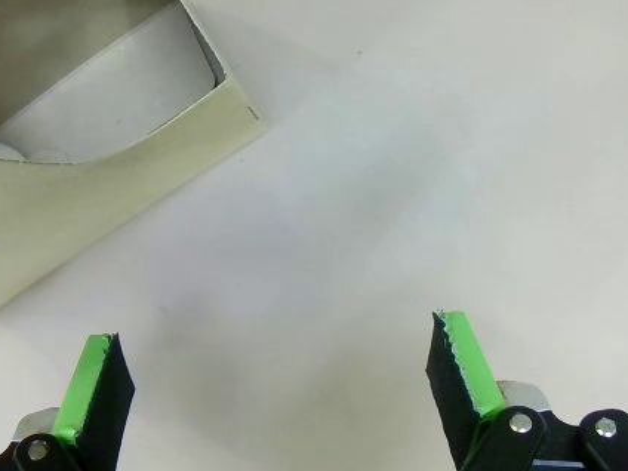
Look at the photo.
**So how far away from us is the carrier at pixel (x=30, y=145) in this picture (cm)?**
25.2 cm.

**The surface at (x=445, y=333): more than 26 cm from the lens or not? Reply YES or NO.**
NO.

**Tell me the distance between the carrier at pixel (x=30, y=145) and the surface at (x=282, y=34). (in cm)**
14.3 cm.

